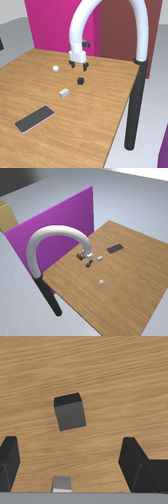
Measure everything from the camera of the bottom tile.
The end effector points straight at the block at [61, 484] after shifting 0.6 cm left and 11.0 cm down.
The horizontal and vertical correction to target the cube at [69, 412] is 0.2 cm right and 0.2 cm up.
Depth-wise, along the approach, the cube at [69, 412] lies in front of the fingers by 5.8 cm.
